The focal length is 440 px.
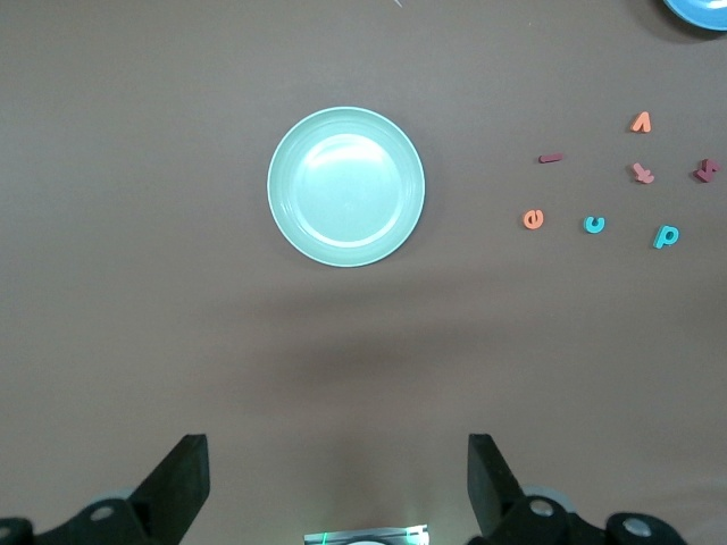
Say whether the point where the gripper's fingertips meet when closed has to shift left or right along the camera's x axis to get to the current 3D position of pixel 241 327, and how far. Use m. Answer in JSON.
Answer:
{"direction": "left", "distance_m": 0.166}

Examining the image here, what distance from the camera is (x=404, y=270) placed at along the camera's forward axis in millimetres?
599

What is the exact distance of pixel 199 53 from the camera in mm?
543

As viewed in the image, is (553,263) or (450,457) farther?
(450,457)

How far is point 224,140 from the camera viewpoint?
56.4cm

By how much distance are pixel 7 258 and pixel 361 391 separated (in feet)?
1.712

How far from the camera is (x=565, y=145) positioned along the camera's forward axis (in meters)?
0.565

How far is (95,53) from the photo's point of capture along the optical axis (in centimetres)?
54.3

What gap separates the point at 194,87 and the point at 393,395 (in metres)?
0.491

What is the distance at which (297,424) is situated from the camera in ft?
2.121

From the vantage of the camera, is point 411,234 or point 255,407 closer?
point 411,234

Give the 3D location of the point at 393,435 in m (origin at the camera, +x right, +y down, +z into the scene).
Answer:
(0.039, 0.234, 0.649)

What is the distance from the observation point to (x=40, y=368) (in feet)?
2.067

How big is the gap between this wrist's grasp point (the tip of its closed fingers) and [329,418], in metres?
0.503

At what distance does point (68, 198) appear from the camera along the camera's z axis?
0.580 meters

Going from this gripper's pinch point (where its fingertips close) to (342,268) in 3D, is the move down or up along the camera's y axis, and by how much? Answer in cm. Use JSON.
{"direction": "up", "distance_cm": 7.4}

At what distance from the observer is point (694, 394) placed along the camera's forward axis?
63.5 centimetres

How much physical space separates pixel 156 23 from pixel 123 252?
29.4 centimetres

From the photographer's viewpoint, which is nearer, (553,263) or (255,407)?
(553,263)

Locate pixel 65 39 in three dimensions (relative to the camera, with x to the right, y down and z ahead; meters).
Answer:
(-0.373, -0.295, 0.540)

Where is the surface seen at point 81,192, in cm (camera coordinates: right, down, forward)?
(-37.9, -11.3, 57.8)

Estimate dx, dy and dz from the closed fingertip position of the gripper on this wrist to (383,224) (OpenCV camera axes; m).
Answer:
(0.032, -0.132, 0.415)

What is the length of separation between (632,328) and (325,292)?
0.434 metres

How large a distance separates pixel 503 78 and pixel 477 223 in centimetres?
18.2

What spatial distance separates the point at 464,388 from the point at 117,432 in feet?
1.695
